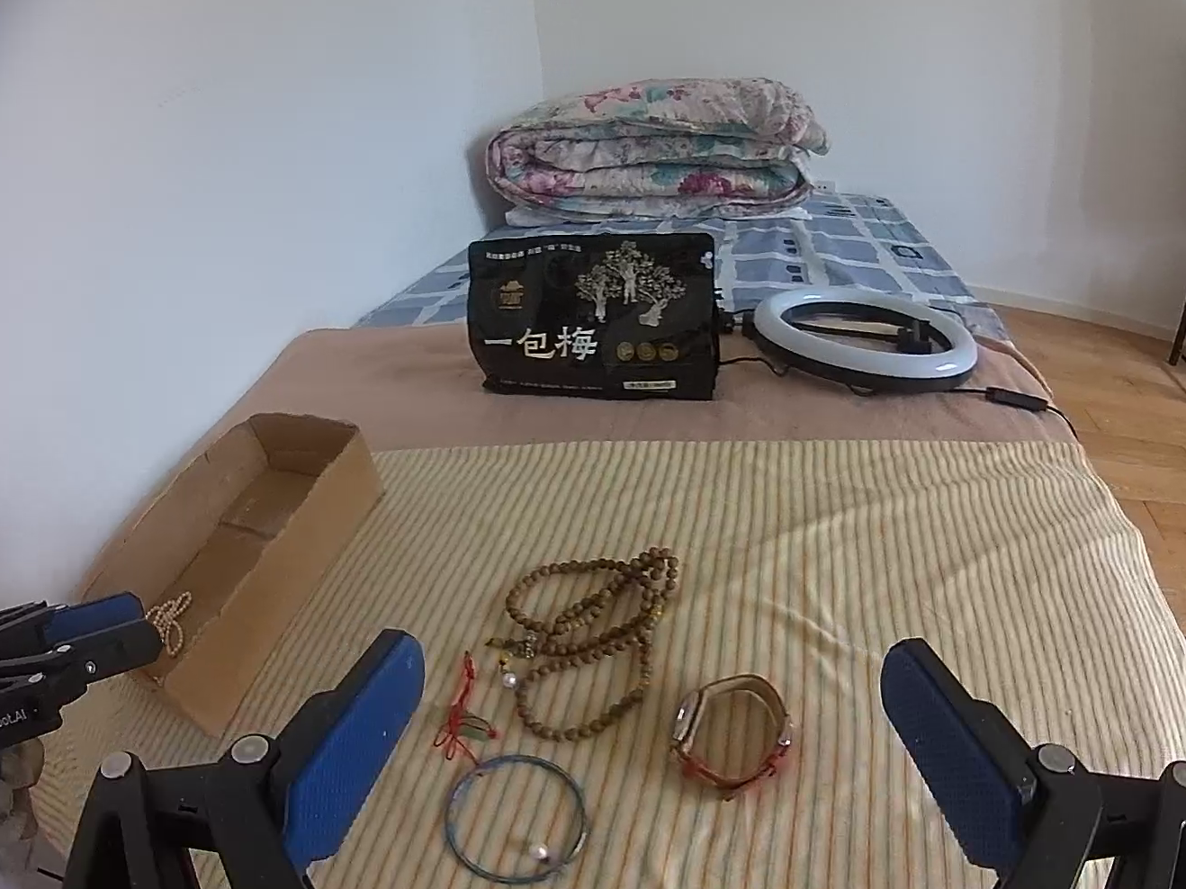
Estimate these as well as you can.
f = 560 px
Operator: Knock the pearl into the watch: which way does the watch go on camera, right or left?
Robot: right
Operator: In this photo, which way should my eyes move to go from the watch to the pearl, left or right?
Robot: left
